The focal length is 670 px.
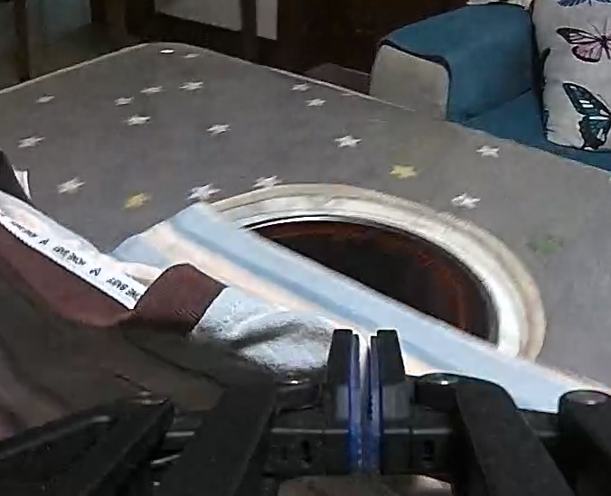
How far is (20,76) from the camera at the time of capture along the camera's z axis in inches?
106.86

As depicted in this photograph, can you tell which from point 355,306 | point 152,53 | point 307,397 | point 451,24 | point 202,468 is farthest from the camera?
point 451,24

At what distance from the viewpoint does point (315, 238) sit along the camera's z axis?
21.31 inches

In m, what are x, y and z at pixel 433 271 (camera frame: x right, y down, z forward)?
(0.096, 0.018, 0.501)

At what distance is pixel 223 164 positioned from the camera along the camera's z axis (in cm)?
64.5

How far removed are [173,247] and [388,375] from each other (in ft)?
1.397

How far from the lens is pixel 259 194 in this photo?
1.954ft

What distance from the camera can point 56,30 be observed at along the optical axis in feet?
11.306

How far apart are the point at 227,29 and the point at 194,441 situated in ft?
9.744

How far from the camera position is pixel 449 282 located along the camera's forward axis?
0.490m

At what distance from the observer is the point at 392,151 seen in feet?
2.190

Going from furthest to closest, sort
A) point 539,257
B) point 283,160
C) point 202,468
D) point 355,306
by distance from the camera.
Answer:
1. point 283,160
2. point 539,257
3. point 355,306
4. point 202,468

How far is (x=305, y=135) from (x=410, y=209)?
0.580ft

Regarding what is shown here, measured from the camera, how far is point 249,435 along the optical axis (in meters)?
0.085

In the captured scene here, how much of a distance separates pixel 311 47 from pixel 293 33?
0.105 metres

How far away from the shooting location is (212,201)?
0.587 metres

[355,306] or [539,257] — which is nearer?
[355,306]

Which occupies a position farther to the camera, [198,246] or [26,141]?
[26,141]

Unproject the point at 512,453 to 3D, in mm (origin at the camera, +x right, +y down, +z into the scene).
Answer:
(24, 25, 76)

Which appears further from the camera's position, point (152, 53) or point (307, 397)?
point (152, 53)

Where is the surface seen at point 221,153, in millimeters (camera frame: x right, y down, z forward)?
(-84, -94, 665)

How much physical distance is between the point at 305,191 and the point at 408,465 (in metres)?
0.515

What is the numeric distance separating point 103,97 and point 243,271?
412mm
